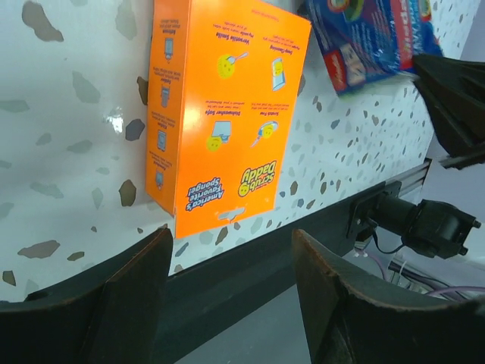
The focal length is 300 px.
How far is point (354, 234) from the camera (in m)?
0.530
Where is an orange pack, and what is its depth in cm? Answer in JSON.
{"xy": [228, 58], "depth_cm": 17.2}
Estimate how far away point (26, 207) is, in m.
0.168
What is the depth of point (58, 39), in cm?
15.1
